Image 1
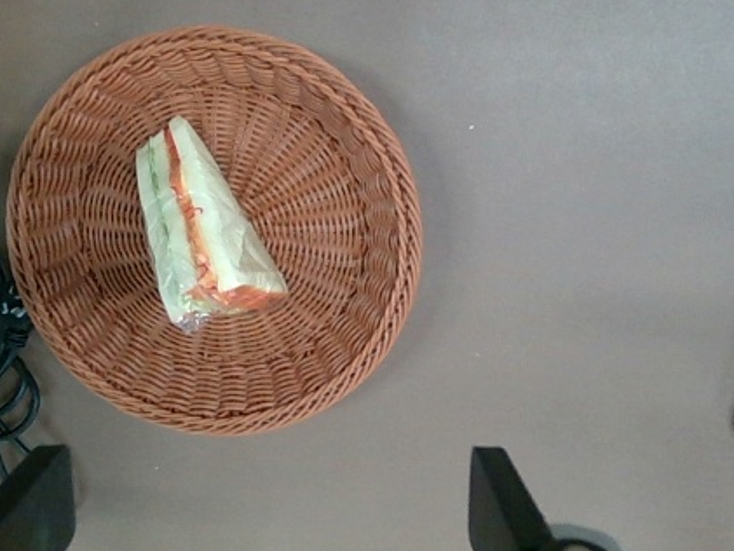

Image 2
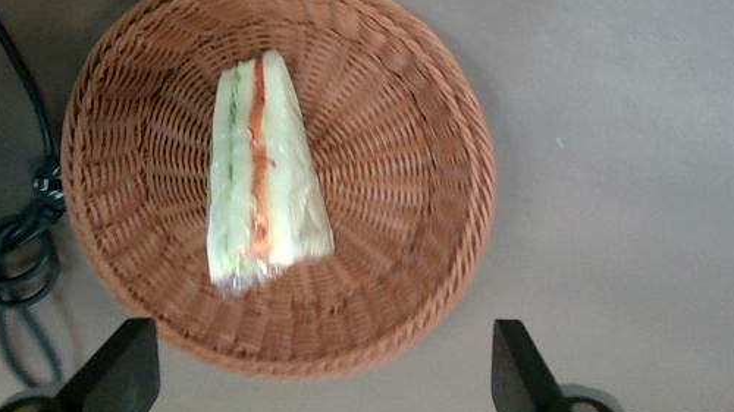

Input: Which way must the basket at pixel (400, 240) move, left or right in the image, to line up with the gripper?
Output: left
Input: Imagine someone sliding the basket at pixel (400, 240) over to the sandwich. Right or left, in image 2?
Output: left
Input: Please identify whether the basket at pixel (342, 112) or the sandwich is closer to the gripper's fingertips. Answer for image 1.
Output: the sandwich
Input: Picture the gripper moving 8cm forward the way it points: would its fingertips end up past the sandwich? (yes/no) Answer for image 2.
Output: no
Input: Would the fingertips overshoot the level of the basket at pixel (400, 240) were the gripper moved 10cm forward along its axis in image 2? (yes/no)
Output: no
